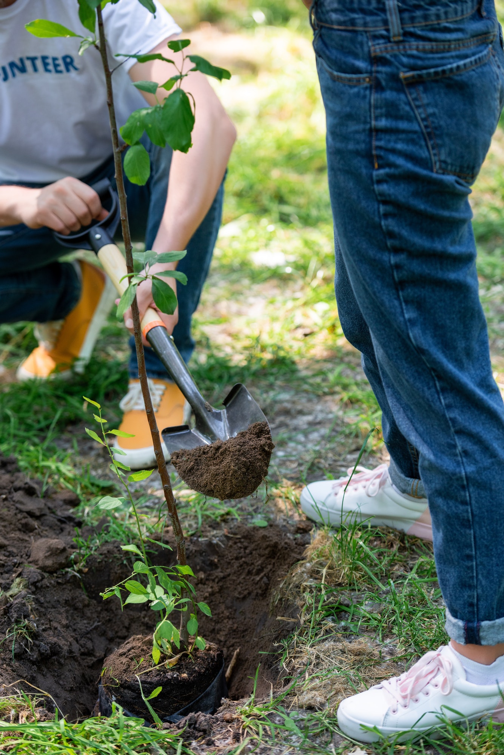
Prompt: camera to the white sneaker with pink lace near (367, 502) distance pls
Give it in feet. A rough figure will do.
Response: 6

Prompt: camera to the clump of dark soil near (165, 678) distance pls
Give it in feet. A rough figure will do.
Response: 5

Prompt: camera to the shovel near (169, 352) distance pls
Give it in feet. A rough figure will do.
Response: 6

